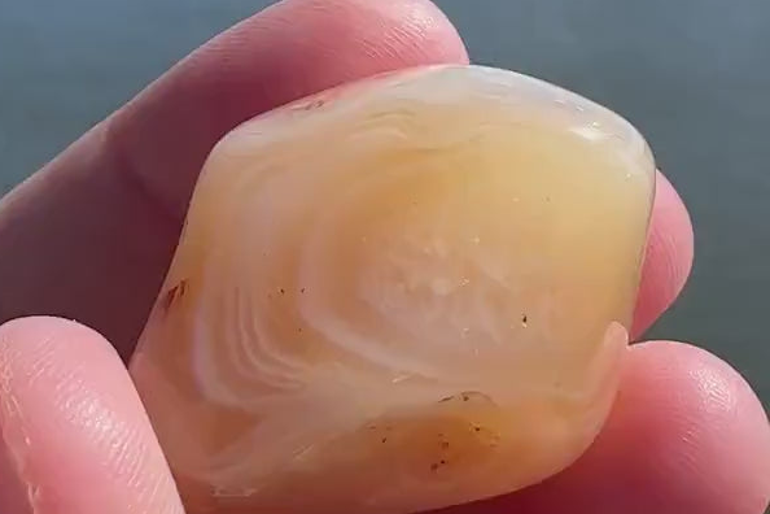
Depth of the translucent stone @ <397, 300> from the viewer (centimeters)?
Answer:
15.0 centimeters
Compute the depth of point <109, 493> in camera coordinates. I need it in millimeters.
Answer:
130 millimeters
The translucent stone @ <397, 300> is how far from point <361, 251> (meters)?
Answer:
0.004 meters
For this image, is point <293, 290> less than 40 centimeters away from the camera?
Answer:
Yep
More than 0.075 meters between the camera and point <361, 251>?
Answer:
Yep
